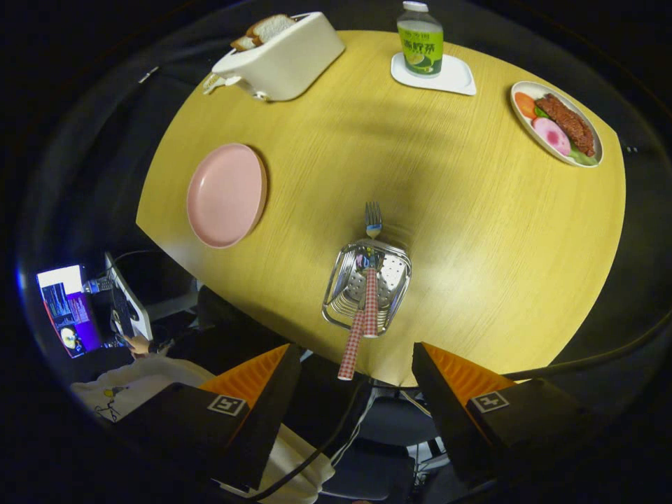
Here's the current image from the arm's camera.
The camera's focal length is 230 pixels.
Compared with the yellow table at pixel <464, 231>, is the pink plate at pixel <227, 194> closer to the camera? (Y/N)
N
At what distance from the camera does the surface at <320, 259> appear? No need to be exact.
around 14 inches
please estimate depth for the surface at <410, 218>
No need to be exact.
around 12 inches
How far is the yellow table at pixel <464, 231> from the pink plate at pixel <227, 194>? No need to be exact.
around 16 inches
What's the depth of the surface at <238, 395> in this frame? No need to be exact.
around 3 inches
